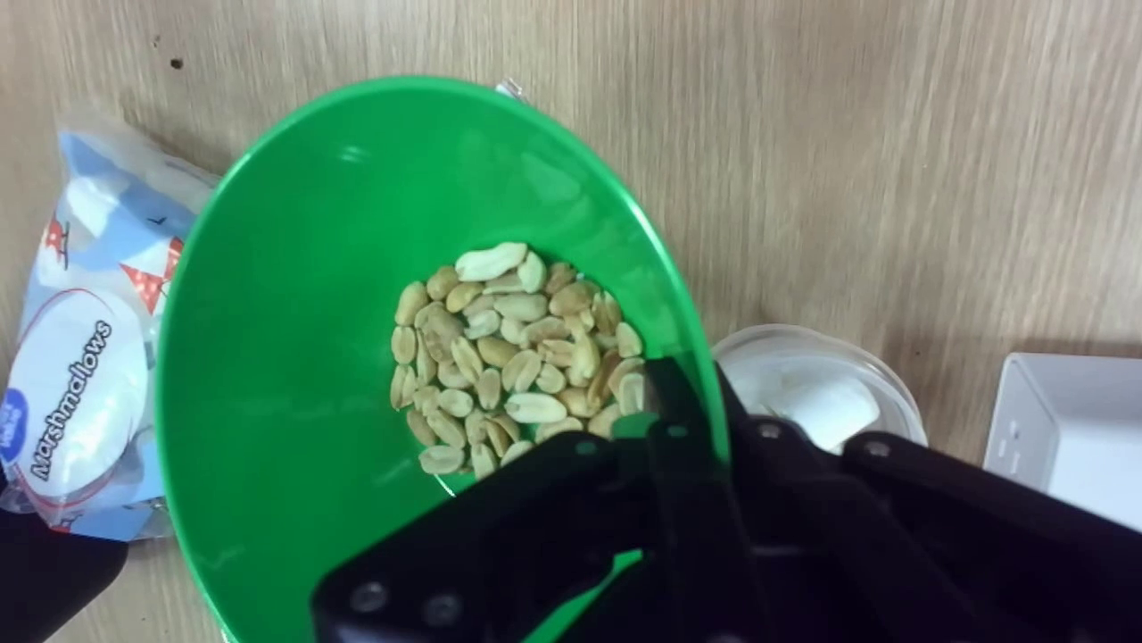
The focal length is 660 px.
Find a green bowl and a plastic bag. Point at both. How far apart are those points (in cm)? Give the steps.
Green bowl: at (275, 488), depth ≈ 21.3 cm
Plastic bag: at (77, 409), depth ≈ 30.4 cm
Gap across the image ≈ 13.3 cm
Depth gap = 30.4 - 21.3 = 9.1 cm
Straight-line distance = √(gap across the image² + depth gap²) = √(13.3² + 9.1²) = 16.1 cm
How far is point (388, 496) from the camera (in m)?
0.237
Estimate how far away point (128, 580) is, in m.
0.436
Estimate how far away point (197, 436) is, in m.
0.196
